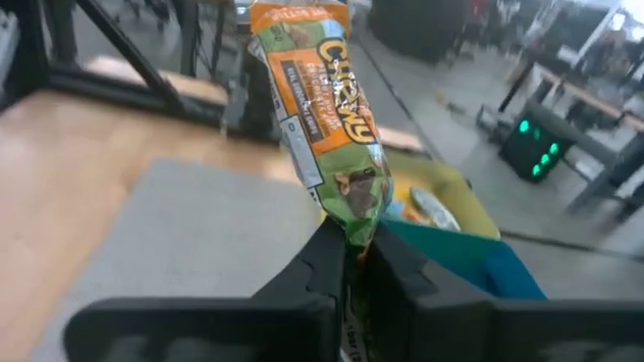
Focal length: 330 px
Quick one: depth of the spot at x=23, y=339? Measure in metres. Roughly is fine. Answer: 0.3 meters
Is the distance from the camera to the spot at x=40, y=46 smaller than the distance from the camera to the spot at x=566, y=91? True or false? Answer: true
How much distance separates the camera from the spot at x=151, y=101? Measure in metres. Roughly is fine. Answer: 0.6 meters
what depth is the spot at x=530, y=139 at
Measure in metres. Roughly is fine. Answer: 3.1 meters
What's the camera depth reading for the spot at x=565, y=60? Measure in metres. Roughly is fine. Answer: 3.4 meters
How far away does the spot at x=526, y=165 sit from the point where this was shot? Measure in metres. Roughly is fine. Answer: 3.1 meters
